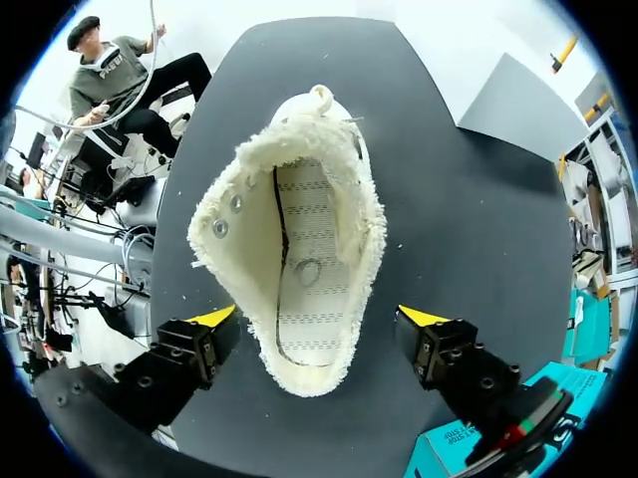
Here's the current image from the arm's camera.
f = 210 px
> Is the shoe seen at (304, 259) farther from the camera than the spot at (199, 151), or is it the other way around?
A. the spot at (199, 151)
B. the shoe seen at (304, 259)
A
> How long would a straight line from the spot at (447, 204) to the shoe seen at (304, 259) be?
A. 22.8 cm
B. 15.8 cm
B
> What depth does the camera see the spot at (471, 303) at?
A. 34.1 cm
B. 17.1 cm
B
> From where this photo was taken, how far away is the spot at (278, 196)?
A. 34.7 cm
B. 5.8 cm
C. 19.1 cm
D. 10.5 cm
C
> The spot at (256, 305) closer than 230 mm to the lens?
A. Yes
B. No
A
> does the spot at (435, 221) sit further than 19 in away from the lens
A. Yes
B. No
B
